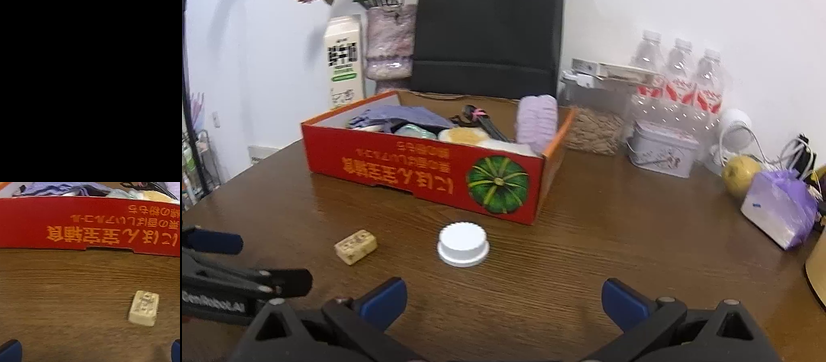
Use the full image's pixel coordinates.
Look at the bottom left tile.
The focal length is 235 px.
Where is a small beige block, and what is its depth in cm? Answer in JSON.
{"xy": [144, 308], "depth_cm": 19.4}
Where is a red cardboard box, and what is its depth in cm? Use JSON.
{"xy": [111, 228], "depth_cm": 25.9}
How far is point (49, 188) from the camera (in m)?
0.28
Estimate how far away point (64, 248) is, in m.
0.28
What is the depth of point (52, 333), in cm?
18.6
